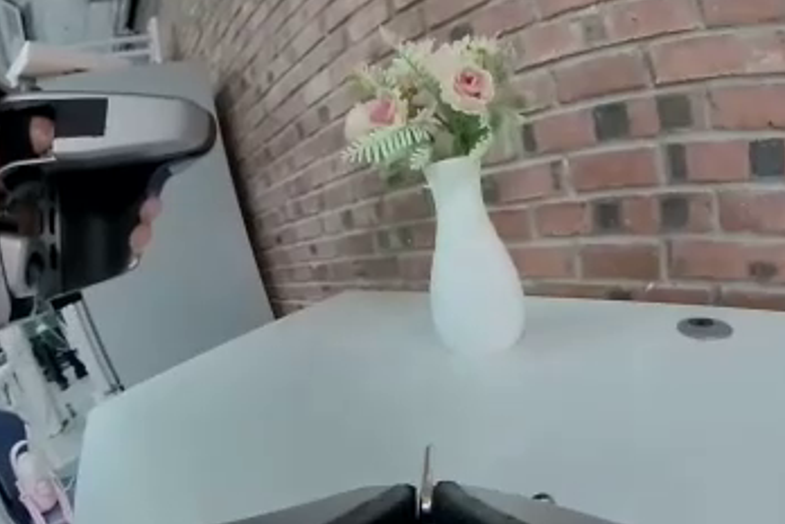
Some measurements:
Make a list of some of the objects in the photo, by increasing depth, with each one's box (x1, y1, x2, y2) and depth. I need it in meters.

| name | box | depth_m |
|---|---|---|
| pink flower bouquet | [345, 36, 519, 174] | 0.258 |
| white vase | [424, 158, 526, 355] | 0.346 |

